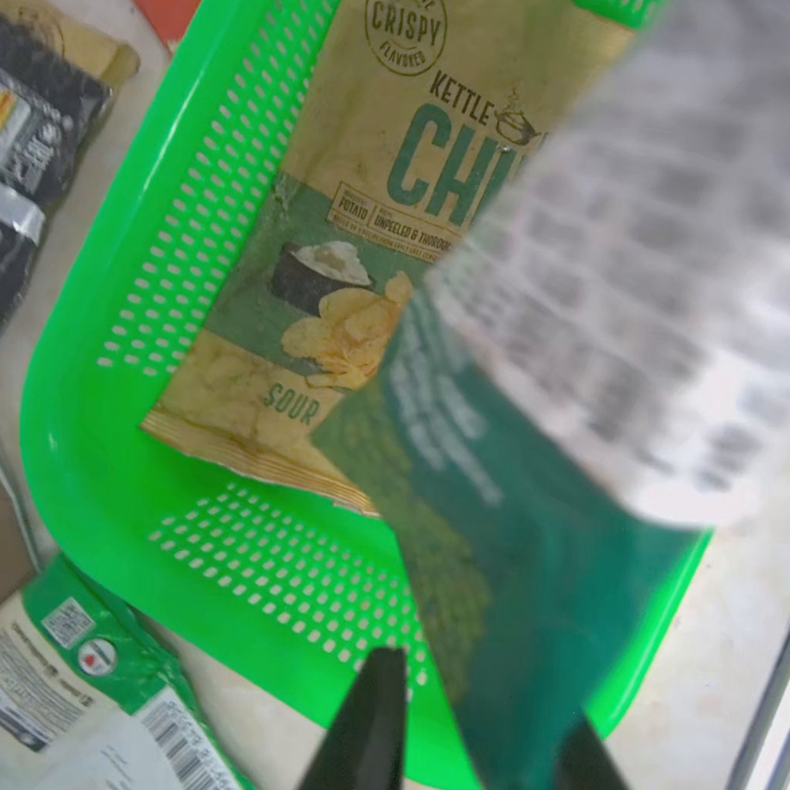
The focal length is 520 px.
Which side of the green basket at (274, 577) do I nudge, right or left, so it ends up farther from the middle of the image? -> right
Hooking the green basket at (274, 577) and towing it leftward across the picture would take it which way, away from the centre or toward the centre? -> away from the centre
